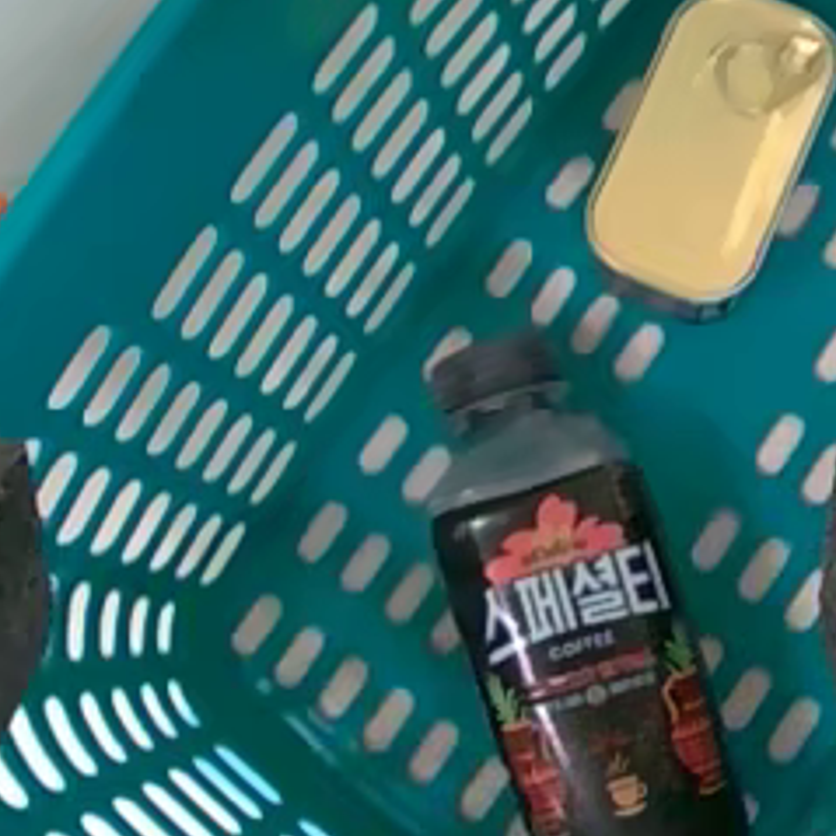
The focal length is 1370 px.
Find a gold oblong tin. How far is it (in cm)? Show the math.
Pixel: (697, 176)
Endpoints: (647, 294), (778, 0)
Size in pixels = √((778 - 647)² + (294 - 0)²) = 322 px
Real size ≈ 10.4 cm
Distance from the camera = focal length · real size / size in pixels = 1370 · 10.4 / 322 = 44.2 cm
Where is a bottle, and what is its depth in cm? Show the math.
Pixel: (557, 578)
Endpoints: (467, 649), (674, 584)
Size in pixels = √((674 - 467)² + (649 - 584)²) = 217 px
Real size ≈ 6.1 cm
Distance from the camera = focal length · real size / size in pixels = 1370 · 6.1 / 217 = 38.5 cm
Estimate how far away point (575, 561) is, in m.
0.383
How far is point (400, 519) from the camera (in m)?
0.459
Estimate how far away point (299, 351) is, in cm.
40.4
